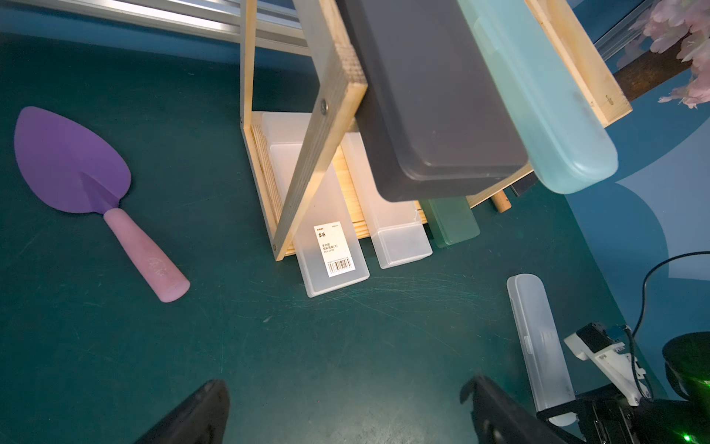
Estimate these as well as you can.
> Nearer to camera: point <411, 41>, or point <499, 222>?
point <411, 41>
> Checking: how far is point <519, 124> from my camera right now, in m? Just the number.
0.156
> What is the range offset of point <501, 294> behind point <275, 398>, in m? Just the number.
0.164
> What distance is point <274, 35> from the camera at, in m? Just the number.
0.279
